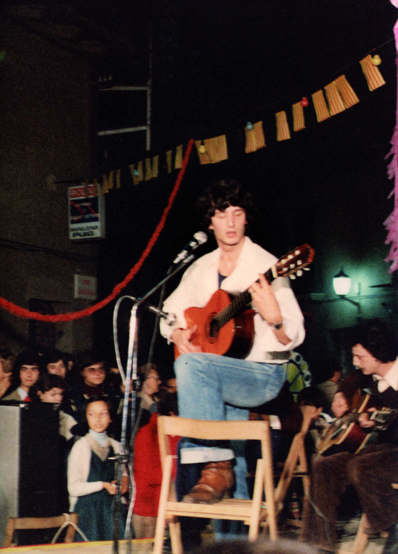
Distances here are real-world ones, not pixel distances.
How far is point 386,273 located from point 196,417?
1309 millimetres

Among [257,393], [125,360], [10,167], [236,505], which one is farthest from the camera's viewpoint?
[10,167]

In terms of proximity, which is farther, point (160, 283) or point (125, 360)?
point (125, 360)

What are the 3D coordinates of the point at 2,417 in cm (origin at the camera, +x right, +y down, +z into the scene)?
(-100, 71, 296)

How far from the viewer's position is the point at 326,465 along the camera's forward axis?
2797 mm

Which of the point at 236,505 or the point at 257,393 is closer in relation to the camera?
the point at 236,505

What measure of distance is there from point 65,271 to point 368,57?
2538mm

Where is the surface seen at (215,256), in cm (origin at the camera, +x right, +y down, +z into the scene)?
(8, -11, 306)

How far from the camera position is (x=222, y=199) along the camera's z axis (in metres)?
3.12

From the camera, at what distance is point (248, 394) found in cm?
249

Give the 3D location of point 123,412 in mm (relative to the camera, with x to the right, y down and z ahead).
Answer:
(-383, 687, 2936)

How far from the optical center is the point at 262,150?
3418mm

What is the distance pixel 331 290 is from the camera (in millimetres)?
3193

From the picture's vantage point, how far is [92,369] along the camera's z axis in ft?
12.5

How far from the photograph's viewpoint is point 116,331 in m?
3.71

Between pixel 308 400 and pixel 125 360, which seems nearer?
pixel 308 400

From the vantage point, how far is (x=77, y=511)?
3092 millimetres

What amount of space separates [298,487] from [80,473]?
1.25 meters

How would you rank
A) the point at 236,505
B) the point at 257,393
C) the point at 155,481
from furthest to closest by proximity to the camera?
the point at 155,481 → the point at 257,393 → the point at 236,505

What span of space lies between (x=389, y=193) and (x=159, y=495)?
194 cm

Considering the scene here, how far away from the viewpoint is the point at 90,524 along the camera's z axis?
3068 mm

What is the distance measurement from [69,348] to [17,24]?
261 centimetres

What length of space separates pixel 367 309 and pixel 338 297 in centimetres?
17
